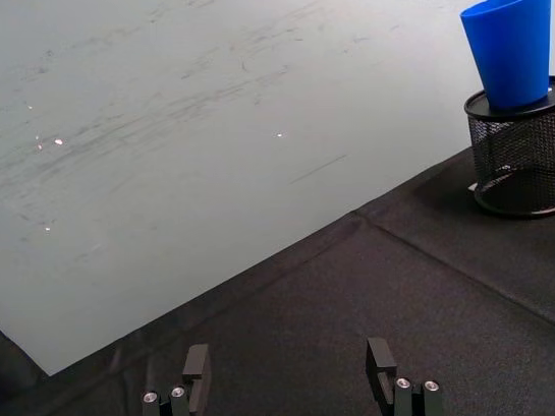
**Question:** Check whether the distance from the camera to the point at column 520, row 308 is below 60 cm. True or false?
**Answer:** true

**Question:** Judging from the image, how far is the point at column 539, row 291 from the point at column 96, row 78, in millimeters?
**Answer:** approx. 590 mm

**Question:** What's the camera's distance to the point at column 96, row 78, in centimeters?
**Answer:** approx. 57.5 cm

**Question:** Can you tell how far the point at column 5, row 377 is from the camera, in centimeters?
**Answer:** approx. 60.4 cm

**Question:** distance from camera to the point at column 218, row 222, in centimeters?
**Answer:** approx. 70.9 cm

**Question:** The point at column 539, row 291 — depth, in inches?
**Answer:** approx. 11.1 in

